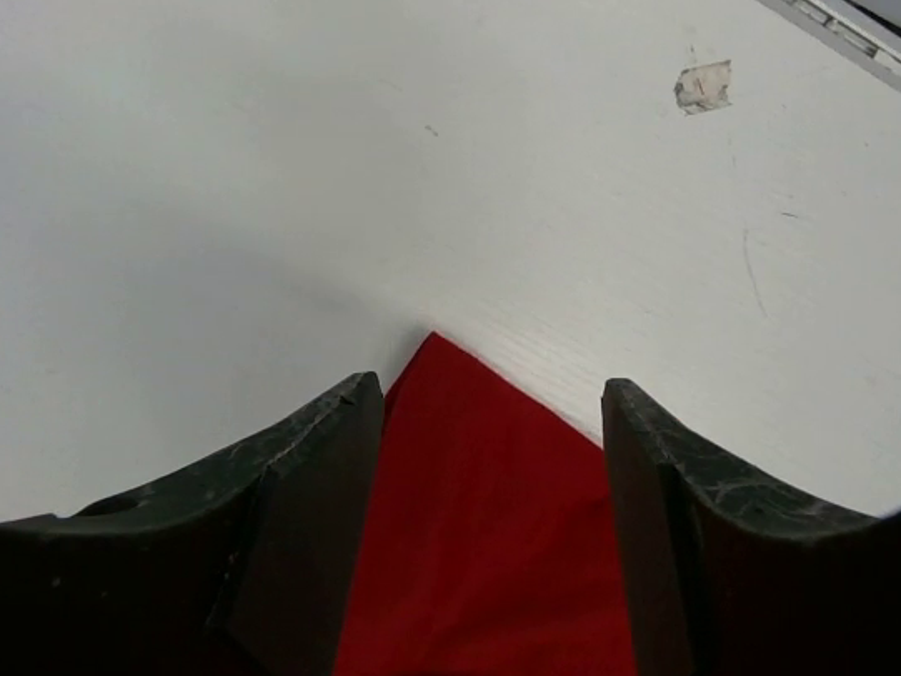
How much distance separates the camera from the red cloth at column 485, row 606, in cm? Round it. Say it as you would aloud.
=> Twenty-seven centimetres
